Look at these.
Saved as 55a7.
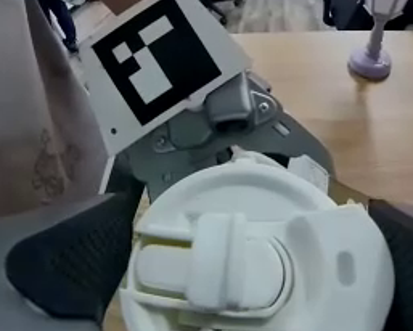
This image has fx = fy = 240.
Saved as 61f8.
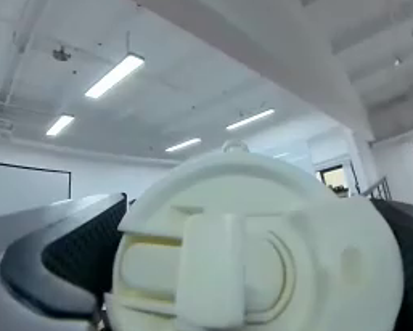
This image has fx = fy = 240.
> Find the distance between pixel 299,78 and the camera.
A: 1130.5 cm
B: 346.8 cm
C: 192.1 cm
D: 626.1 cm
C
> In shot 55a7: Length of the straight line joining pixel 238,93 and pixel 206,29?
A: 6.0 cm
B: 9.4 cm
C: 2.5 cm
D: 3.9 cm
D
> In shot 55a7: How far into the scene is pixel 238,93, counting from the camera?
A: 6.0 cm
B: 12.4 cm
B
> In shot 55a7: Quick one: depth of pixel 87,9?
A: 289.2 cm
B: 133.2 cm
A
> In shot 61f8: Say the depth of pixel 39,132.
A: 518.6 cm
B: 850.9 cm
A
